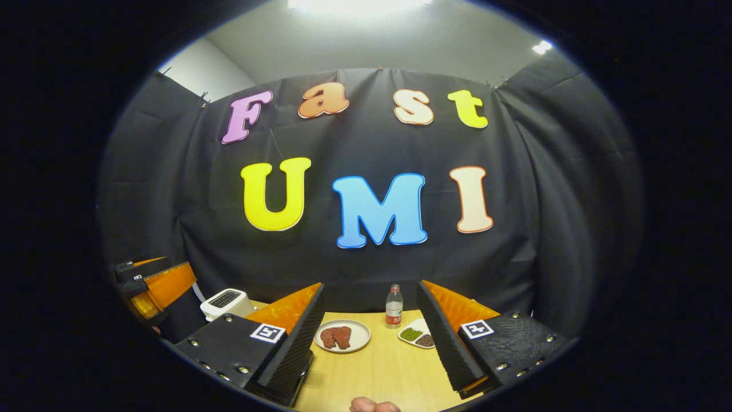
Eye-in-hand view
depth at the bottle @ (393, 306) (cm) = 54.8
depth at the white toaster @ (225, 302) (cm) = 39.5
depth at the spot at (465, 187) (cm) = 64.6
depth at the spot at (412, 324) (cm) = 54.1
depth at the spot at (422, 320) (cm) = 55.3
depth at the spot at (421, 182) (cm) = 65.7
